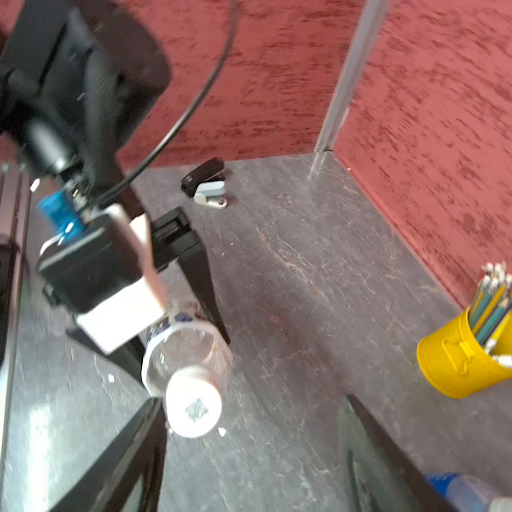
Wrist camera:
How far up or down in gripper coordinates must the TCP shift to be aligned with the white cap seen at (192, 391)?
down 1.5 inches
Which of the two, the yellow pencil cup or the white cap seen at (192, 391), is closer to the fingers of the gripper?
the white cap
